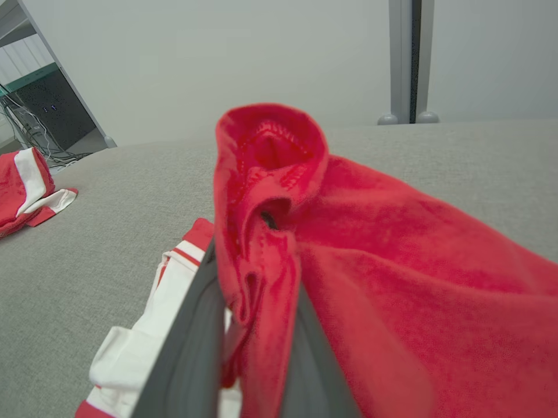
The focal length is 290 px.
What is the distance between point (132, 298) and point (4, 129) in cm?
327.8

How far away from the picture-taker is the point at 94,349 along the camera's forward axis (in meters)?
0.186

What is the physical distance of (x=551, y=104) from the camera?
491 millimetres

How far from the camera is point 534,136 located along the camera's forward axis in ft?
0.855

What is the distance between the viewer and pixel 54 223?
0.335 m

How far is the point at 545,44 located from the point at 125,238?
0.649 metres

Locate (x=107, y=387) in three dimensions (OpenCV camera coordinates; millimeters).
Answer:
(-95, 100, 146)

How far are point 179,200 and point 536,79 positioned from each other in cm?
59.0

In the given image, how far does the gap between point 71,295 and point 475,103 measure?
67.1 centimetres

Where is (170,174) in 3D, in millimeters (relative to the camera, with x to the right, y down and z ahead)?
(-142, -46, 358)

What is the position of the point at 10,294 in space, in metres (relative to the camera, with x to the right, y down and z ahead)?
(-0.271, 0.087, 0.253)

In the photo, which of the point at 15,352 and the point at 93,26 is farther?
the point at 93,26

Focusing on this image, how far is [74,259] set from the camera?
0.264m

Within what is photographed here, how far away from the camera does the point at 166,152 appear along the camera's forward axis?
1.466 feet

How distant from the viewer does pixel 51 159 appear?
171.4cm

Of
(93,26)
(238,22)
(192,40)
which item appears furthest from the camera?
(93,26)

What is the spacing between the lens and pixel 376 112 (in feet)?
1.987

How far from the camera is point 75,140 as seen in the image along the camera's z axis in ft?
6.080

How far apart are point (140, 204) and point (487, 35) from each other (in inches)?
22.77

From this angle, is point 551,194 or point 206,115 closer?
point 551,194

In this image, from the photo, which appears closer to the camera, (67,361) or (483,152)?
(67,361)

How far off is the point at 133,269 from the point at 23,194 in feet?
0.875

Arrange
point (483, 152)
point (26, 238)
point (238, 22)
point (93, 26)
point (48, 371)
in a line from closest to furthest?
point (48, 371)
point (483, 152)
point (26, 238)
point (238, 22)
point (93, 26)
